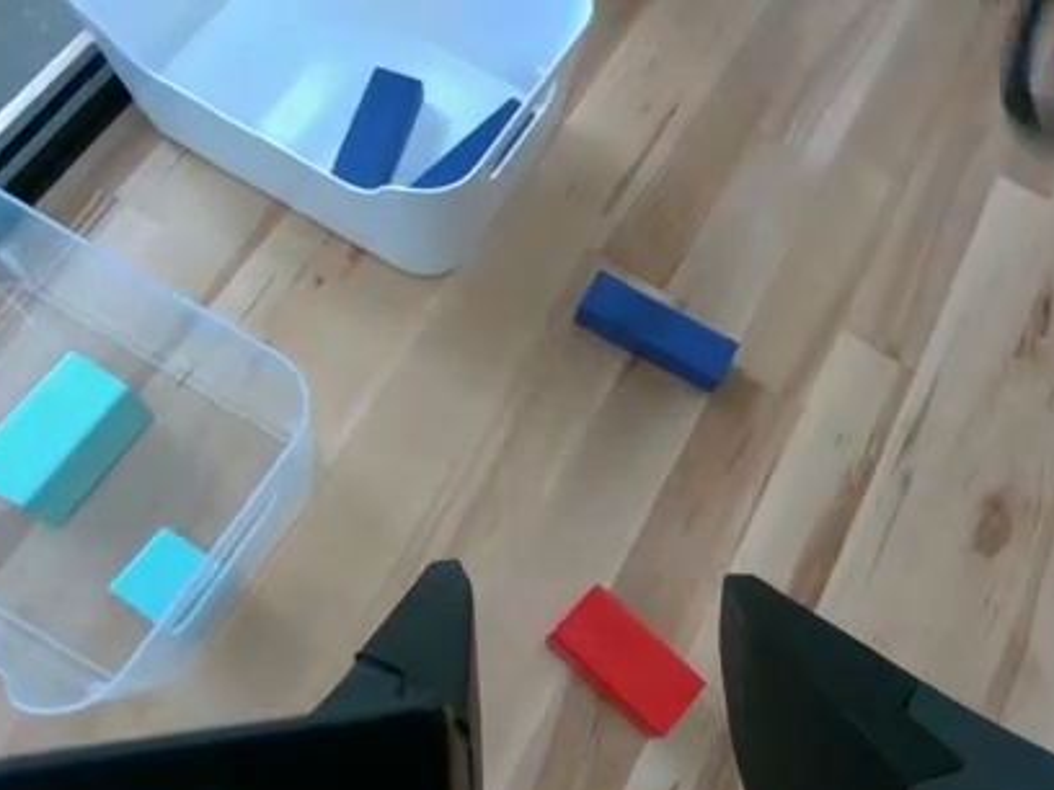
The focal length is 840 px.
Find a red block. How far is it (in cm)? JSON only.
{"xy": [605, 644], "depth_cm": 33.9}
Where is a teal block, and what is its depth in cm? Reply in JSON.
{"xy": [45, 460], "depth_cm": 31.7}
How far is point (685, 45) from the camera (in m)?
0.47
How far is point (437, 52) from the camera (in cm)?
43.7
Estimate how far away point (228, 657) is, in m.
0.34
